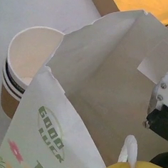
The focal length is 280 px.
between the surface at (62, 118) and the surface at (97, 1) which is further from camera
The surface at (97, 1).
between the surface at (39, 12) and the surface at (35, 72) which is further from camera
The surface at (39, 12).
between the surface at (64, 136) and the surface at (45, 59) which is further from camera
The surface at (45, 59).
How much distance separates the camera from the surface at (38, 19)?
526mm.
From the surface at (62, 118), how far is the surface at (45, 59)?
246mm.
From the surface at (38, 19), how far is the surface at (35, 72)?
150mm.
